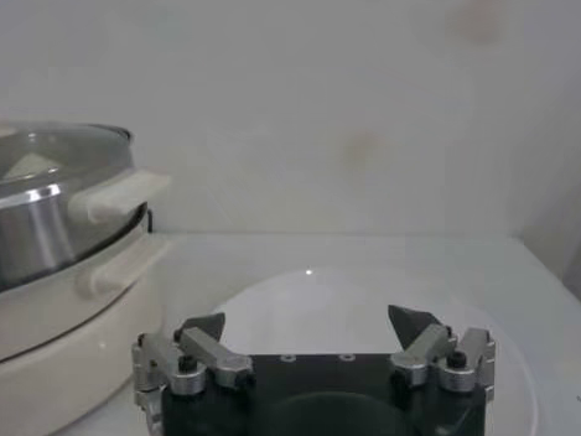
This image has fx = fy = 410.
### Is the distance from the camera to the spot at (37, 420) greater than the distance to the spot at (451, 100)?
No

### Not the pixel distance, the real one: how far is the spot at (1, 335) from the spot at (138, 5) (inches)? Roughly is fine.
Best guess: 19 inches.

### Give me the depth of the spot at (88, 61). Report lengths in inches. Roughly is fine.
Its depth is about 24 inches.

